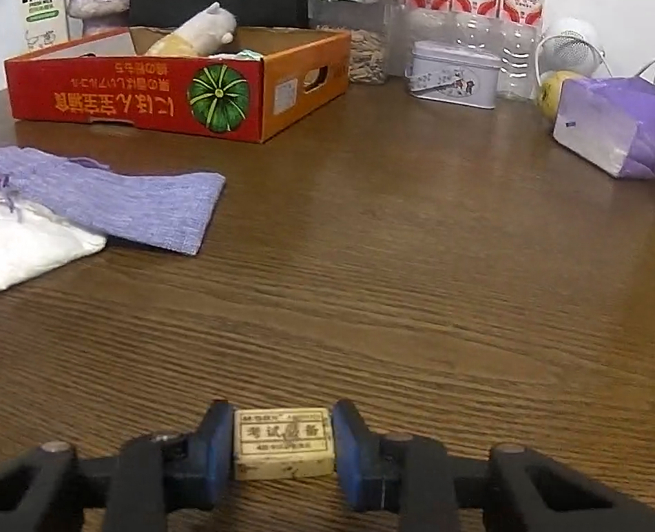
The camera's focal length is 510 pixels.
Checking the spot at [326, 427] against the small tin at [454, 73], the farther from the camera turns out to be the small tin at [454, 73].
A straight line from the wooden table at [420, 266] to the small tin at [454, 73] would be three hundred eighty-two millimetres long.
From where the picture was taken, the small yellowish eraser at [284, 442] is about one hundred twenty-two millimetres away.
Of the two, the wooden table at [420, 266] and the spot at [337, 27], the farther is the spot at [337, 27].
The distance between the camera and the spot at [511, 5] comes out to five hundred sixty-five millimetres.
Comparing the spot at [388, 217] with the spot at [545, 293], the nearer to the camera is the spot at [545, 293].
